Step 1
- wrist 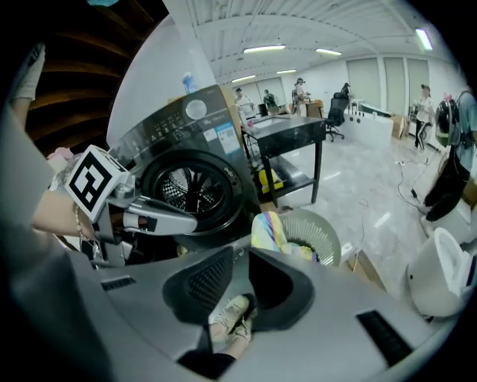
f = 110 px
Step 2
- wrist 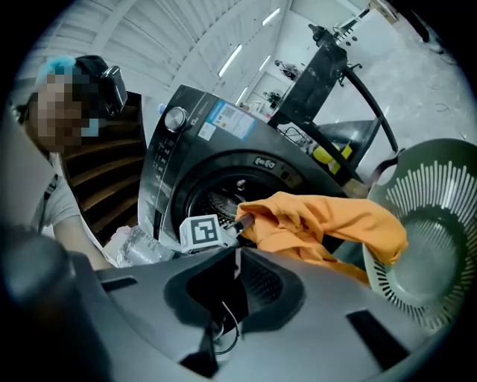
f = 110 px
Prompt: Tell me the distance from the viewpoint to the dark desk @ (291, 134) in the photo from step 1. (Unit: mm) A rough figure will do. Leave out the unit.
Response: 599

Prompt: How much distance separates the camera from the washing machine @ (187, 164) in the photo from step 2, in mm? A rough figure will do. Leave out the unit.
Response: 279

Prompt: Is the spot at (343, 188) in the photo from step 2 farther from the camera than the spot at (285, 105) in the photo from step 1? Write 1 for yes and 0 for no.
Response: 0

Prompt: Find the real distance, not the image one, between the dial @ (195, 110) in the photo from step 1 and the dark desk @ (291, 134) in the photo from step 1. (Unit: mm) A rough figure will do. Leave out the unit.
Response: 547

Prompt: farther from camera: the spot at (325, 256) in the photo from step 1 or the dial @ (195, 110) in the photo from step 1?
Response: spot at (325, 256) in the photo from step 1

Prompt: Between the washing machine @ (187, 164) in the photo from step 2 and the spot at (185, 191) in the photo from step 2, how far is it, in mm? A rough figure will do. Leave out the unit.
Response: 79

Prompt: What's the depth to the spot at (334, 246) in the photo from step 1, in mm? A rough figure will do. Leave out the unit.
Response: 341

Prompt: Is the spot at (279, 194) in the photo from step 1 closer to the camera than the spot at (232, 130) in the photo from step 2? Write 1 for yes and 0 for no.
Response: 0

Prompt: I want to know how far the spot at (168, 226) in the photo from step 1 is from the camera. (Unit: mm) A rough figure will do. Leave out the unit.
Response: 129

